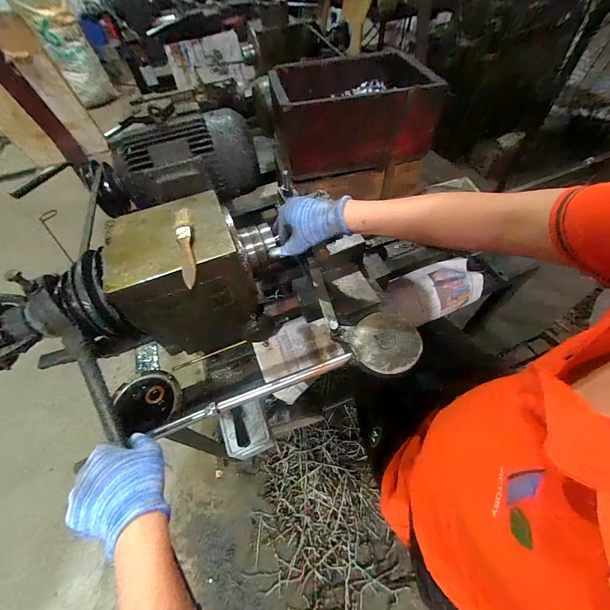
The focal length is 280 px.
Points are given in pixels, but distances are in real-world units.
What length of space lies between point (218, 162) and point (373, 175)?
377 mm

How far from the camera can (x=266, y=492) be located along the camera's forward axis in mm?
1064

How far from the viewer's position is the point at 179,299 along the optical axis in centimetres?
40.8

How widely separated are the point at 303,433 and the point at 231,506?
14.73 inches

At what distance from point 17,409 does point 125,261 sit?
160.6cm

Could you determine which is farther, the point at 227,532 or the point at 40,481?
the point at 40,481

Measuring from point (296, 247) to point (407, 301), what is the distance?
1.102 ft

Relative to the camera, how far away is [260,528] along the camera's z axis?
1.01 m

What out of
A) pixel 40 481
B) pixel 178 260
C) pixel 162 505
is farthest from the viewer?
pixel 40 481

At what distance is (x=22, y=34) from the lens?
53.9 cm

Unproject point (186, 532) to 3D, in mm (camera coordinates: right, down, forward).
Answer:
(-437, 837, 1029)

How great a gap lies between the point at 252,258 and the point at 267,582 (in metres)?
1.10

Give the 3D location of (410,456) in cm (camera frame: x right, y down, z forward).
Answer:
(17.1, 24.6, 45.2)

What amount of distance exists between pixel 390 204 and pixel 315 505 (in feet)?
3.49

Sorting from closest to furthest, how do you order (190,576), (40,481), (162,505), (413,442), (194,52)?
1. (162,505)
2. (413,442)
3. (190,576)
4. (40,481)
5. (194,52)

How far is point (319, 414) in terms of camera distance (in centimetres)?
95.1

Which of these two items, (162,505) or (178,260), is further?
(178,260)

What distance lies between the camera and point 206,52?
2.11 m

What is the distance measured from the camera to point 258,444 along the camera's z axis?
1.861 feet

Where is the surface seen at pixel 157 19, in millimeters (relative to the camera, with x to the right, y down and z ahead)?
(-1030, -1998, 1951)

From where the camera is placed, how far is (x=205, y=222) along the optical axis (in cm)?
40.7

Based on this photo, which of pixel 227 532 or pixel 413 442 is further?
pixel 227 532

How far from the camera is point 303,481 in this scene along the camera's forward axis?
1.03m
